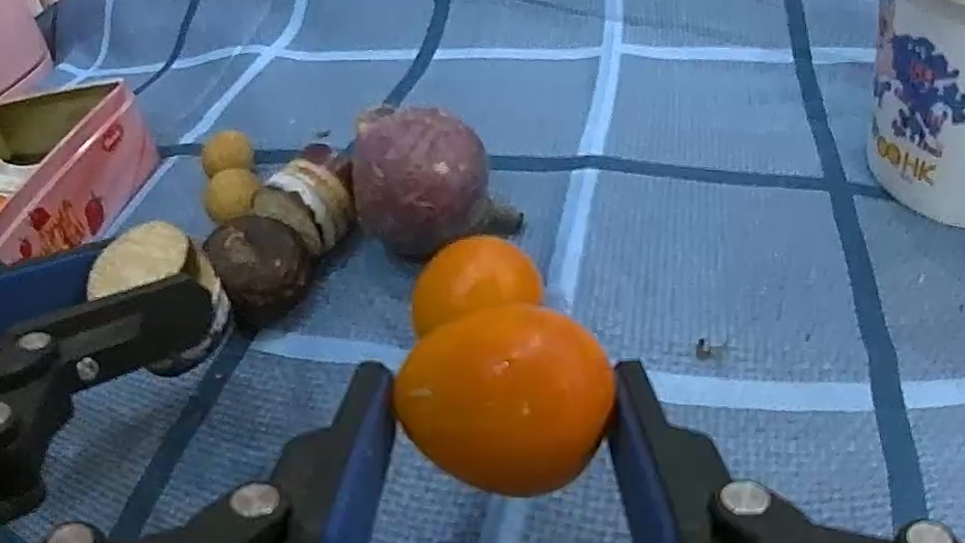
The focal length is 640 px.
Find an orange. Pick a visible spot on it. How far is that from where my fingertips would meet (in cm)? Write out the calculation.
Where the fingertips would meet: at (499, 395), depth ≈ 12.9 cm
Orange: at (504, 397), depth ≈ 9.8 cm
Forward = object depth - fingertip depth = 9.8 - 12.9 = -3.1 cm
Right of the fingertips ≈ 0.1 cm
Down from the fingertips ≈ -0.9 cm
Distance = sqrt(forward^2 + right^2 + down^2) = sqrt((-3.1)^2 + 0.1^2 + (-0.9)^2) = 3.2 cm
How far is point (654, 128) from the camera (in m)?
0.271
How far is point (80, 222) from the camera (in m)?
0.242
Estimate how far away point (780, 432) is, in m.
0.152
